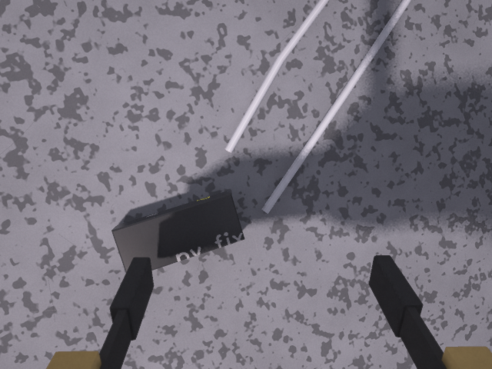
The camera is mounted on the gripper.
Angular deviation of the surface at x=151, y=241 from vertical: 90°
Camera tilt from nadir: 11°
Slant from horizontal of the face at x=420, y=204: 0°
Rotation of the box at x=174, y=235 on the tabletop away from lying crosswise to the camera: 16°
